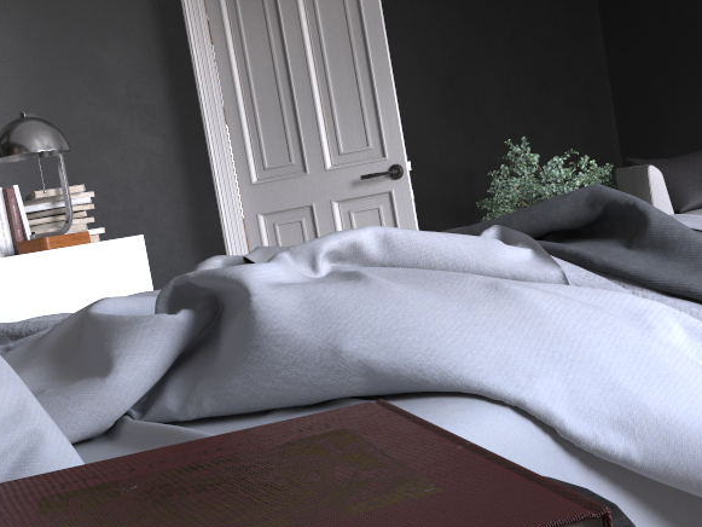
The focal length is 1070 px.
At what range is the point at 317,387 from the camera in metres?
1.46

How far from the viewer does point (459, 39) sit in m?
7.49

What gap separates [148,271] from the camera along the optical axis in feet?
15.8

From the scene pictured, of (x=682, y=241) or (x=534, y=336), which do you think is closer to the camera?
(x=534, y=336)

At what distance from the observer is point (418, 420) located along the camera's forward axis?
0.69m

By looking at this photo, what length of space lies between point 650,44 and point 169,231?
463 cm

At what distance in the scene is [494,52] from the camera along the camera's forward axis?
776 centimetres

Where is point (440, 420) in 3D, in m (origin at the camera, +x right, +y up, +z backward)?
(0.12, -0.20, -1.37)

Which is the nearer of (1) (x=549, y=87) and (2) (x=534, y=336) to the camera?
(2) (x=534, y=336)

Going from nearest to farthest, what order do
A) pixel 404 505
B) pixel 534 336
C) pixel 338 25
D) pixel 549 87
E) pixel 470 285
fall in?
pixel 404 505 → pixel 534 336 → pixel 470 285 → pixel 338 25 → pixel 549 87

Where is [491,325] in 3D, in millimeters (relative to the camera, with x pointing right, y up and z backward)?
(202, -90, -1536)

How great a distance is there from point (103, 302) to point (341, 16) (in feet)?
13.4

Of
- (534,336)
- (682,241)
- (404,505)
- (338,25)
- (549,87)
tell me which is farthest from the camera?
(549,87)

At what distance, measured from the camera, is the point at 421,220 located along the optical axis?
7065 mm

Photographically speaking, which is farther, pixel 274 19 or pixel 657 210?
pixel 274 19

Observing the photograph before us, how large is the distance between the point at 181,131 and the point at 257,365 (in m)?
4.47

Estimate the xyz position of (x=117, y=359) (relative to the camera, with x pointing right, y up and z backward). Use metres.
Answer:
(-0.33, -0.14, -1.53)

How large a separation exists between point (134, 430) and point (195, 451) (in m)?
0.80

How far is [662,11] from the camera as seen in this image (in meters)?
8.37

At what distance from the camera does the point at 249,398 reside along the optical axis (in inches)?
58.6

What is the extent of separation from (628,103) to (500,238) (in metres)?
7.20

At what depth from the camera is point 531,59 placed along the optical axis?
26.4 ft

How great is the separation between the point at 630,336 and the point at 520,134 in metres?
6.44
